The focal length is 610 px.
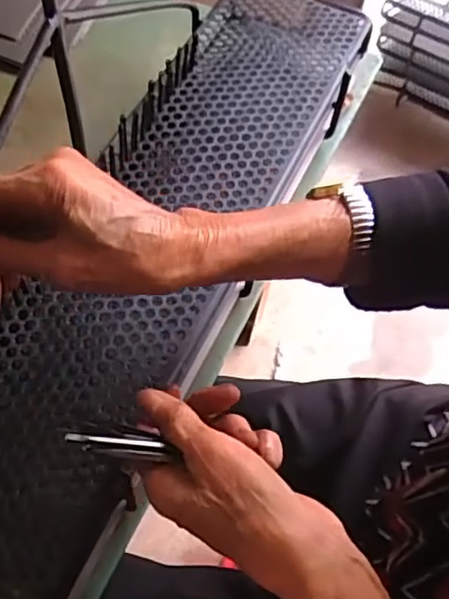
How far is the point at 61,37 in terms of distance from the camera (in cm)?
39.4

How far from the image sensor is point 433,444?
48.0 centimetres

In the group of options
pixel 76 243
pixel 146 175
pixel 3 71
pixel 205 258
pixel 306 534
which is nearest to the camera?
pixel 306 534

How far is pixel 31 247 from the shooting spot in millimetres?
305

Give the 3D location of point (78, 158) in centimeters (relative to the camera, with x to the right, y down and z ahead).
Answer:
(-7.6, -7.1, 31.0)

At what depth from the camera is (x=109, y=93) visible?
74.5 centimetres

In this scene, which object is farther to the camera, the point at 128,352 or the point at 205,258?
the point at 128,352

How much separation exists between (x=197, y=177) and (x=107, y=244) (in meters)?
0.219

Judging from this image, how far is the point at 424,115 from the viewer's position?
168.8 centimetres

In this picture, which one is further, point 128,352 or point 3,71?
point 3,71

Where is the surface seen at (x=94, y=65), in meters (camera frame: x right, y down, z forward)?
(-0.156, -0.270, 0.727)

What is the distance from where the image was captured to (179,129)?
1.740 ft

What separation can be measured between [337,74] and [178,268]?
350 millimetres

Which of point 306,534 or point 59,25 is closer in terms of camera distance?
point 306,534

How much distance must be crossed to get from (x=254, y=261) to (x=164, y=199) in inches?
6.45

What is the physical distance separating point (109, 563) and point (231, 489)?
0.587ft

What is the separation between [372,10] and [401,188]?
1285mm

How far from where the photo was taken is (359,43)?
62.0 cm

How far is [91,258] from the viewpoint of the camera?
0.306 metres

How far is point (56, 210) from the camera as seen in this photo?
0.294 metres

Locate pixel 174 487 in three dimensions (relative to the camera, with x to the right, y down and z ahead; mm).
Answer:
(-25, 94, 294)

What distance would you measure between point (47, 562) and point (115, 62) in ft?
1.918

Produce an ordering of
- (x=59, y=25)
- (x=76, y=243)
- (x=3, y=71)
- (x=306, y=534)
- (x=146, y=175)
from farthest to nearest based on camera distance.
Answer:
(x=3, y=71) > (x=146, y=175) > (x=59, y=25) > (x=76, y=243) > (x=306, y=534)
